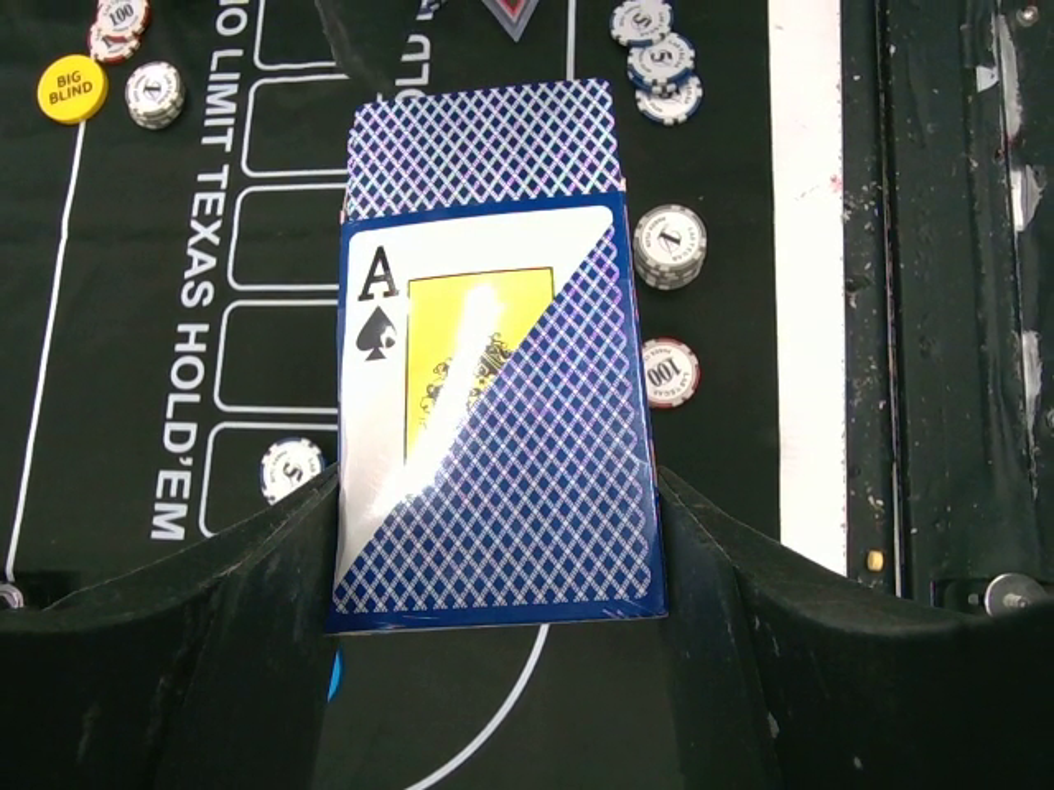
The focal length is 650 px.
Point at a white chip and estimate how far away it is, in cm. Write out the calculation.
Pixel: (290, 461)
Edge pixels: (260, 483), (315, 446)
Apparent span = sqrt((315 - 260)^2 + (483 - 446)^2) = 66 px
True span: about 3.8 cm
Depth = focal length * true span / apparent span = 650 * 3.8 / 66 = 37.4 cm
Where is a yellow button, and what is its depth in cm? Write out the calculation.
Pixel: (71, 89)
Edge pixels: (47, 114), (97, 64)
Apparent span = sqrt((97 - 47)^2 + (114 - 64)^2) = 71 px
True span: about 5.1 cm
Depth = focal length * true span / apparent span = 650 * 5.1 / 71 = 46.7 cm
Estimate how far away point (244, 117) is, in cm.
43.6
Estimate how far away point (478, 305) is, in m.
0.131
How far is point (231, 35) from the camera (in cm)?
44.7
